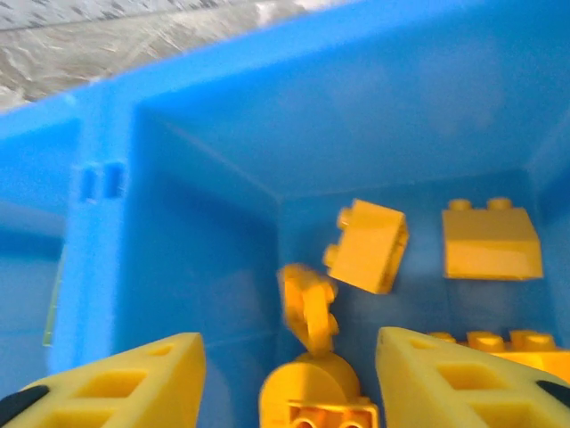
**Question:** What distance along the pointing axis separates the jaws from the blue bin near (208, 165)? A rough figure will do.
**Answer:** 6 cm

**Question:** Give the vertical distance between the gripper's pointing direction and the blue bin near (208, 165) in the hand-mounted camera view. A rough figure will do.
**Answer:** 3 cm up

**Question:** Looking at this frame, should the TCP go left to align with the blue bin near (208, 165)? True or false?
**Answer:** true

